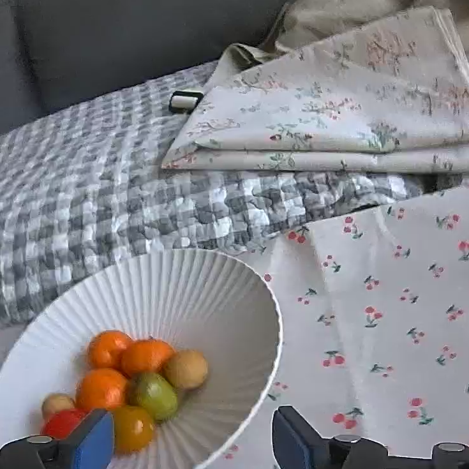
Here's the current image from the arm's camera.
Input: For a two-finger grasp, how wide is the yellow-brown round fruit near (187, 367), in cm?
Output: The yellow-brown round fruit near (187, 367): about 2.7 cm.
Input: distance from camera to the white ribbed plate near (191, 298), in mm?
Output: The white ribbed plate near (191, 298) sits about 348 mm away.
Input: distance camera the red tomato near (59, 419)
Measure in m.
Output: Depth: 0.268 m.
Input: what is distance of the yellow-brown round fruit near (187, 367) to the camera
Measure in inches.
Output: Its depth is about 11.5 in.
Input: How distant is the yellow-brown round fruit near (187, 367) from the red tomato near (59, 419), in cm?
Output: Close to 8.4 cm.
